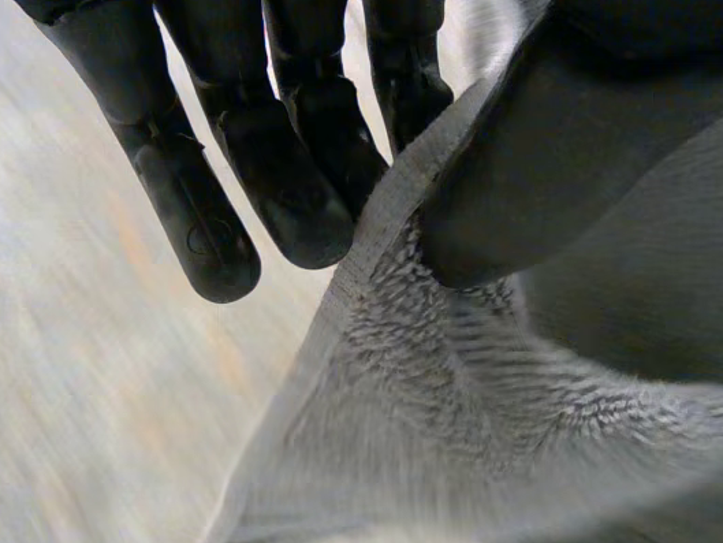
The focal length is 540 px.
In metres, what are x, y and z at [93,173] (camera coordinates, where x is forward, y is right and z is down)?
(0.589, -0.288, -0.105)

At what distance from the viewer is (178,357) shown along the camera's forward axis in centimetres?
53.8

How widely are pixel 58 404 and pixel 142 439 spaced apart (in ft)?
0.292

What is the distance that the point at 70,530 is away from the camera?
1.596 ft

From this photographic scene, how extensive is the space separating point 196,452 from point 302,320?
16.2cm

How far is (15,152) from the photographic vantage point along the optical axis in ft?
1.941

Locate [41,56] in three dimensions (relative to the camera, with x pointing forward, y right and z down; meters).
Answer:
(0.627, -0.362, -0.243)

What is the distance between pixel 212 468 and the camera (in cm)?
50.9

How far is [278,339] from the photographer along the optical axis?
54.8 centimetres

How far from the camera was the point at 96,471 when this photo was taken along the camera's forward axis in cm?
50.3

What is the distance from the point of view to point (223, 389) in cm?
53.1

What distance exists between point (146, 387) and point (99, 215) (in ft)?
0.628

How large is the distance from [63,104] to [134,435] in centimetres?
37.4

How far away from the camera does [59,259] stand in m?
0.560

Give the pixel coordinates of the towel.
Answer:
(491,411)
